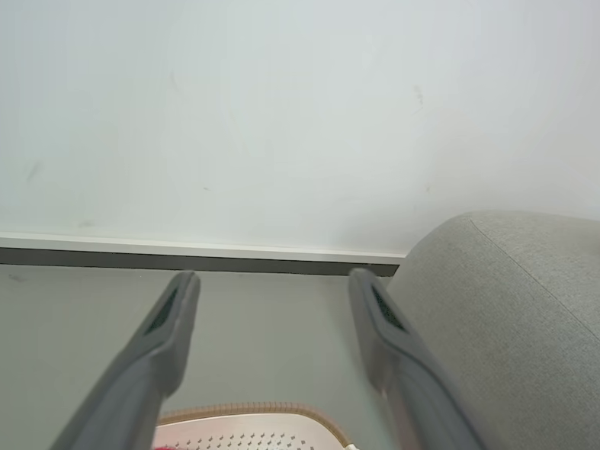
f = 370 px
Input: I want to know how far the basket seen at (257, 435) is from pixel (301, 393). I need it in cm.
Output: Around 19.9 centimeters
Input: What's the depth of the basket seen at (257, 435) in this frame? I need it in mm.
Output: Around 424 millimeters
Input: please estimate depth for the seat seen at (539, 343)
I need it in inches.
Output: Around 17.4 inches
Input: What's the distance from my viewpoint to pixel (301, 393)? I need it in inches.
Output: Around 24.1 inches
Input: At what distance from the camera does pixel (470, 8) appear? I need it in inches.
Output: Around 25.5 inches
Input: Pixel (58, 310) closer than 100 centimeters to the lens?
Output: Yes
